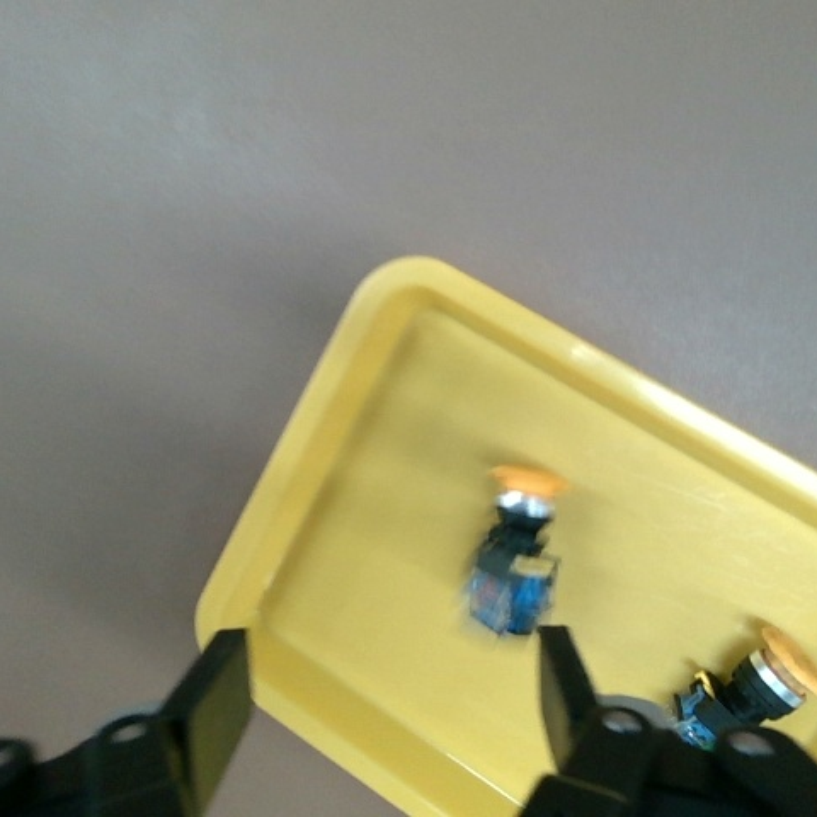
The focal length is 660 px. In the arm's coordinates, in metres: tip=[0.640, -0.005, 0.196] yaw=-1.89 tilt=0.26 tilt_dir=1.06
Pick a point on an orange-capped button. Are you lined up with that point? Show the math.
Orange-capped button: pixel (513, 554)
Spot straight below the gripper: (504, 502)
Offset right in the image ≈ 0.007 m
Offset up in the image ≈ -0.023 m
Image right, in the arm's axes = (cos(yaw), sin(yaw)) = (cos(-1.89), sin(-1.89)) = (-0.314, -0.949)
Image up, in the arm's axes = (-sin(yaw), cos(yaw)) = (0.949, -0.314)
Move = offset right · image right + offset up · image up = 0.007 · (-0.314, -0.949) + (-0.023) · (0.949, -0.314) = (-0.024, 0.001) m
New position = tip + move = (0.640, -0.005) + (-0.024, 0.001) = (0.616, -0.004) m
Distance to move = √((-0.024)² + 0.001²) = 0.024 m
Lined up (within 0.02 m)? 0.024 ≥ 0.02, so no
